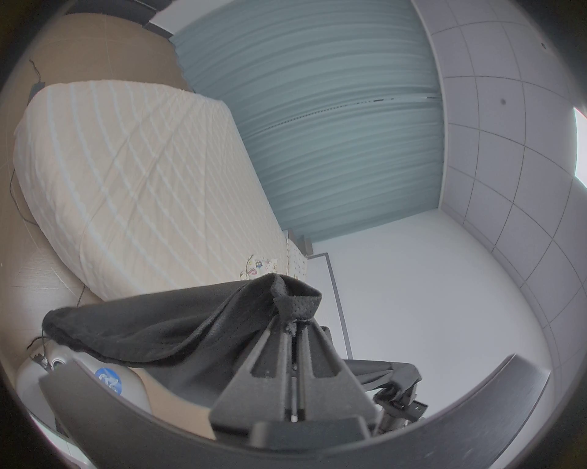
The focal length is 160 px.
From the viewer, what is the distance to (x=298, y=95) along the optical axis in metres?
1.300

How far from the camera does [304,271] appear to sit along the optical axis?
6.225 ft

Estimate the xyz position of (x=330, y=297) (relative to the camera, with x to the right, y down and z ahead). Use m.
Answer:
(0.415, 0.685, 1.618)

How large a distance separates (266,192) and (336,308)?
1.569m

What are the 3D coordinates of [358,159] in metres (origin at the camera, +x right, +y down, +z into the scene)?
(0.789, -0.897, 1.709)

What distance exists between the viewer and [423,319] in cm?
110.2

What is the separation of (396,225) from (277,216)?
1790 millimetres

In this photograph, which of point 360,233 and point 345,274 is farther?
point 360,233

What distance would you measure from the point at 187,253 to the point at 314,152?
65.73 inches

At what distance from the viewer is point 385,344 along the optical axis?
1083mm

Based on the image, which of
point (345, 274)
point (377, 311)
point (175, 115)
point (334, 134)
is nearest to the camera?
point (175, 115)

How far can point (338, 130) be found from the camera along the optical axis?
1520mm

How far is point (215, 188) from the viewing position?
74.9 cm

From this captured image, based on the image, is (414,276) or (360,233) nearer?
(414,276)

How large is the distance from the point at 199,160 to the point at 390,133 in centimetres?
199.8

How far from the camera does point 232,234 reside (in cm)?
81.2

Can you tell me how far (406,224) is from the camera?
82.41 inches

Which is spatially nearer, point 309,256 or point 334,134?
point 334,134

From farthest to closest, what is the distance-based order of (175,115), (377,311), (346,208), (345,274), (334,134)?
(346,208) → (345,274) → (334,134) → (377,311) → (175,115)

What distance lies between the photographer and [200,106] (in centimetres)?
69.7

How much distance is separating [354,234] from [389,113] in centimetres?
168.1

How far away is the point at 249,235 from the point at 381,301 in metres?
1.416

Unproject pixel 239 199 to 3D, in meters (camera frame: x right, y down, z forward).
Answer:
(-0.349, -0.232, 1.005)
